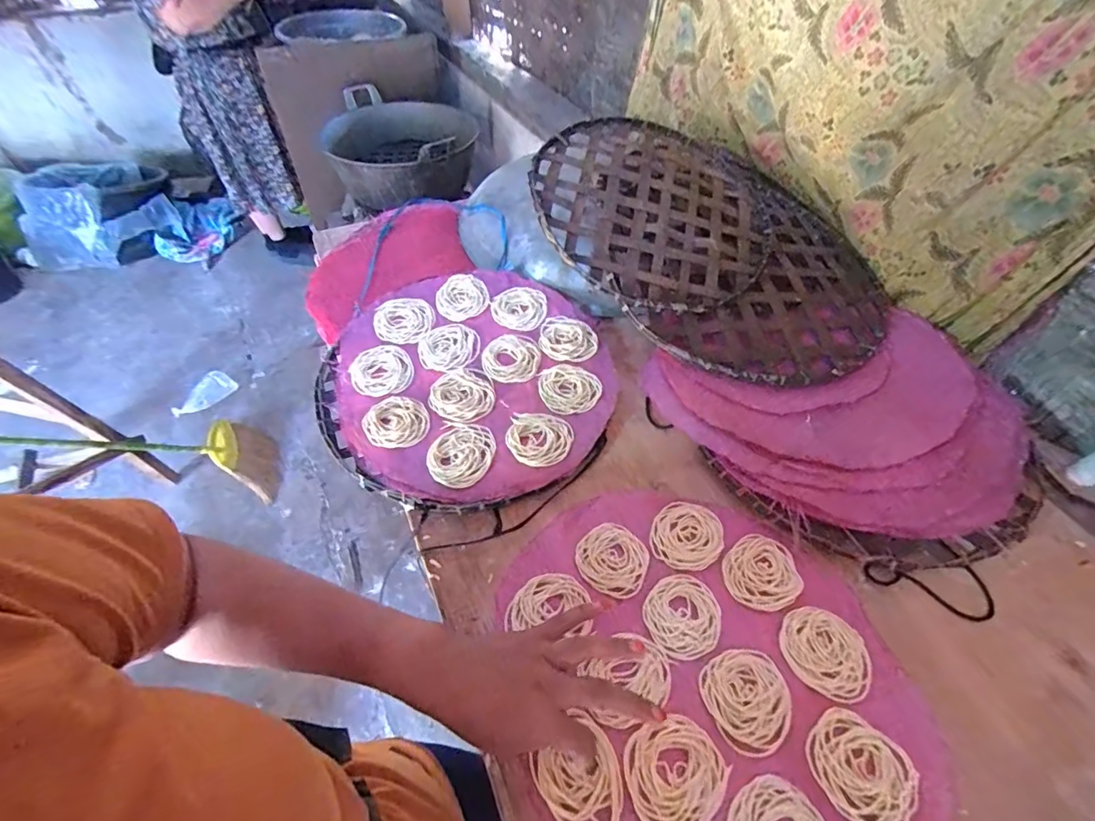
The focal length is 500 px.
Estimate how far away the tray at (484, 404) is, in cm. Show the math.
Endpoints: (313, 392), (617, 392)
Physical size ≈ 37.8 cm
Apparent size = 617 − 313 = 304 px
Depth = focal length × physical size / apparent size = 500 × 37.8 / 304 = 62.2 cm
